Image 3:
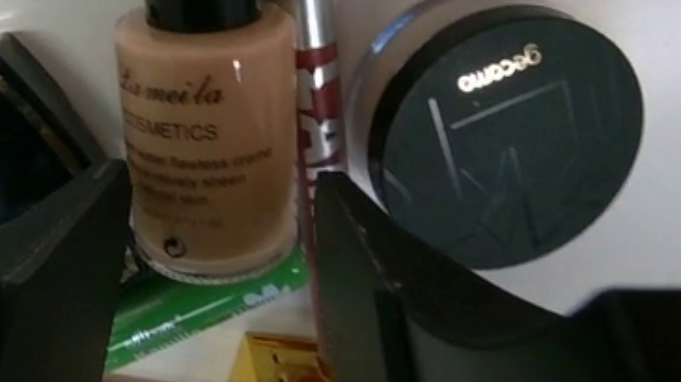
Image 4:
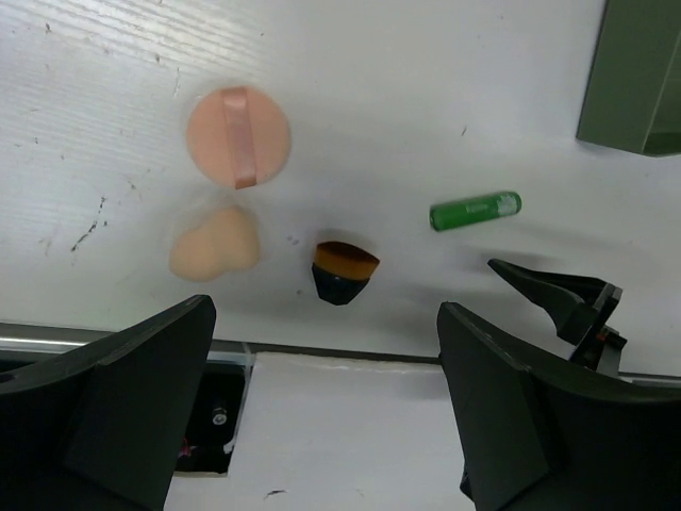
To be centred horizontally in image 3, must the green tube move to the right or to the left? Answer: right
